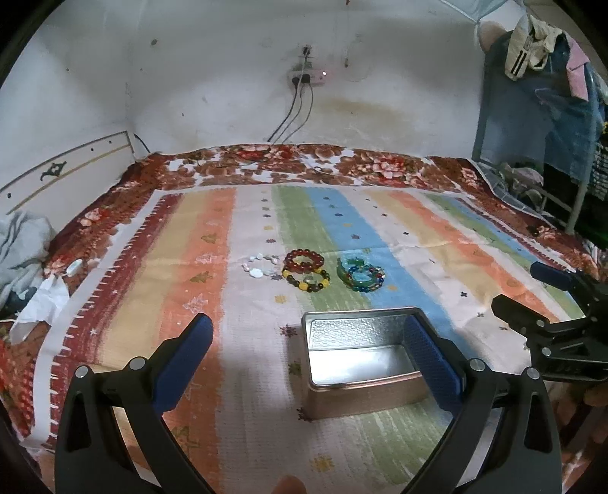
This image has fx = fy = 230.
farther object (the point at <254, 197> | the point at <426, 159>) = the point at <426, 159>
depth reading for the point at <190, 240> = 462 millimeters
sensor-to-point at <240, 136> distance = 1057 millimeters
the point at <345, 339> distance from viewpoint = 262 millimeters
depth order the point at <326, 410> vs the point at <422, 341> - farther = the point at <326, 410>
